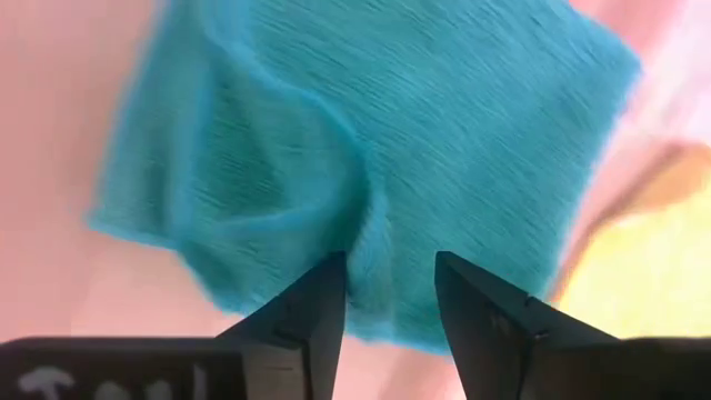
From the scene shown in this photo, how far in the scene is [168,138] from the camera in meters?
0.114

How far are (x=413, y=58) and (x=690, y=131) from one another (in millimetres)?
168

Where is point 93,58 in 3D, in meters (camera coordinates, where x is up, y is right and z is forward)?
(0.042, -0.076, 0.103)

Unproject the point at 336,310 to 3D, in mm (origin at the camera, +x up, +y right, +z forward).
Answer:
(-25, -5, 82)

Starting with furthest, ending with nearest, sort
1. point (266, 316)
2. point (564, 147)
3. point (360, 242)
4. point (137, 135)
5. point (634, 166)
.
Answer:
point (634, 166) > point (564, 147) > point (360, 242) > point (137, 135) > point (266, 316)

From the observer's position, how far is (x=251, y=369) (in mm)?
37

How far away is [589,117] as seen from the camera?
0.159m

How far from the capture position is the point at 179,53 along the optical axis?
108 millimetres

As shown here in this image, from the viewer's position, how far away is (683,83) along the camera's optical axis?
0.582 feet

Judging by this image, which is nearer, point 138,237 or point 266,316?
point 266,316

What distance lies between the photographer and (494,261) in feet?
0.546

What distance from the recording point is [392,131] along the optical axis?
5.34 inches

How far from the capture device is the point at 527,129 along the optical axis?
15.3 centimetres

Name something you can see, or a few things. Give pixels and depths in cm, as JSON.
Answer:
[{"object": "teal towel", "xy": [367, 156], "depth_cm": 13.5}]

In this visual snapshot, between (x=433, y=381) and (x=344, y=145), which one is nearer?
(x=344, y=145)

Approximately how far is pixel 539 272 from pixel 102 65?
7.68 inches

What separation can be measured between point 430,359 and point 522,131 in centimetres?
11.7

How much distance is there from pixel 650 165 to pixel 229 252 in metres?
0.212
